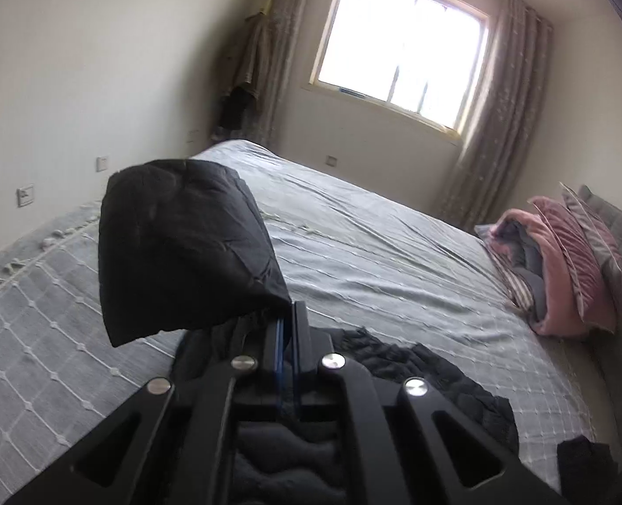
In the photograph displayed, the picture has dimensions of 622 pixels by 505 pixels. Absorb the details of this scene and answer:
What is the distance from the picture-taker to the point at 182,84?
4.259ft

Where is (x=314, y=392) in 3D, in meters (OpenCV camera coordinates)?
(0.002, 0.040, 0.071)

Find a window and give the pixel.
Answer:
(403,49)

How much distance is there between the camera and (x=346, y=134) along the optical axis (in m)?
2.05

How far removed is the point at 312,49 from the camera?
68.45 inches

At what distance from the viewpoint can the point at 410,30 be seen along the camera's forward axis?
1.58 meters

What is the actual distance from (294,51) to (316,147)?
84.5cm

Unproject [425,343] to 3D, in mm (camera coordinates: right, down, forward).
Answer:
(244, 191, 515)

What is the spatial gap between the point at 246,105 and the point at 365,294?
1775mm

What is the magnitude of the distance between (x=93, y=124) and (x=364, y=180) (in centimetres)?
197.9

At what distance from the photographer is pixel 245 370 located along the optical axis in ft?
0.24

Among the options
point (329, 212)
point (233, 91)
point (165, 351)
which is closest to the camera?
point (165, 351)

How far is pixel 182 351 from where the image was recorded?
0.32m

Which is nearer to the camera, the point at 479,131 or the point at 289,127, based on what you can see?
the point at 479,131

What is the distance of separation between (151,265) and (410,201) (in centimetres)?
233.7

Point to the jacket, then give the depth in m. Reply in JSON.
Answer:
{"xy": [289, 456], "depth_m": 0.242}

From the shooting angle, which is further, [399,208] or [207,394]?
[399,208]

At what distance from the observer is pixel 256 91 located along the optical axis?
1.68 metres

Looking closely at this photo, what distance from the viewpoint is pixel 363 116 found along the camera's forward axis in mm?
1965
